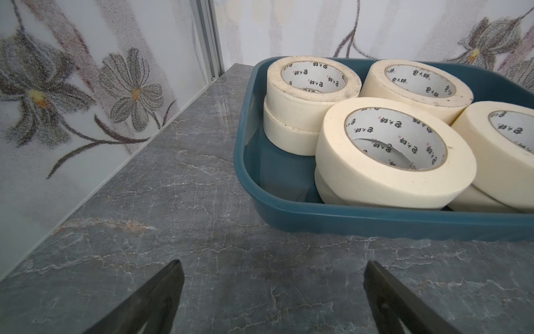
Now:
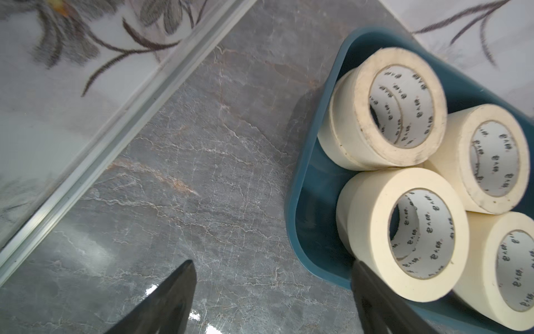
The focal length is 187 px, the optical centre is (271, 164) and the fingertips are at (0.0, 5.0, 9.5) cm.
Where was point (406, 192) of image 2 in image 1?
[351, 114]
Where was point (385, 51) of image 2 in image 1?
[283, 59]
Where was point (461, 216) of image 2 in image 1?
[423, 114]
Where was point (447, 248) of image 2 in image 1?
[436, 141]
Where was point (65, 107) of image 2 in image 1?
[27, 188]
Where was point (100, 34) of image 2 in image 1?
[73, 124]
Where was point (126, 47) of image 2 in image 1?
[97, 137]
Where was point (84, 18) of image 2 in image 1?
[60, 111]
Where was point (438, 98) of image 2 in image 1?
[340, 66]
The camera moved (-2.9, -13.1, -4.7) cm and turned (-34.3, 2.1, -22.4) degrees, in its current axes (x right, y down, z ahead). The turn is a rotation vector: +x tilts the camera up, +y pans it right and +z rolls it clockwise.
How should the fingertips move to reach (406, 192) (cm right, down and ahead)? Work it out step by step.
In image 1: (351, 114)
Lens distortion: small
With the camera's turn undone = (351, 114) rotated by (34.3, -2.1, 22.4) degrees = (415, 11)
Shift in y = 11 - 192 = -181 px
Pixels from centre = 11 - 164 = -153 px
Depth = (focal length × move down - pixels from centre × move ahead) / shift = (187 × (-13.1) - (-153) × (-4.7)) / (-181) = (-2449.7 - 719.1) / (-181) = -3168.8 / (-181) = 17.5 cm
Right of the camera ≈ 12.6 cm
Down from the camera ≈ 2.4 cm
From the fingertips = (right, down, depth) - fingertips = (12.6, 2.4, 17.5) - (0.0, 5.0, 9.5) = (12.6, -2.6, 8.0) cm
Is that point where the fingertips would close? no
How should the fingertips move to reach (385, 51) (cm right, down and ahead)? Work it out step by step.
In image 1: (283, 59)
Lens distortion: small
With the camera's turn undone = (283, 59) rotated by (34.3, -2.1, 22.4) degrees = (392, -172)
Shift in y = -172 - 51 = -223 px
Pixels from centre = -172 - 164 = -336 px
Depth = (focal length × move down - pixels from centre × move ahead) / shift = (187 × (-13.1) - (-336) × (-4.7)) / (-223) = (-2449.7 - 1579.2) / (-223) = -4028.9 / (-223) = 18.1 cm
Right of the camera ≈ 11.1 cm
Down from the camera ≈ -10.3 cm
From the fingertips = (right, down, depth) - fingertips = (11.1, -10.3, 18.1) - (0.0, 5.0, 9.5) = (11.1, -15.3, 8.6) cm
Is that point where the fingertips would close? no
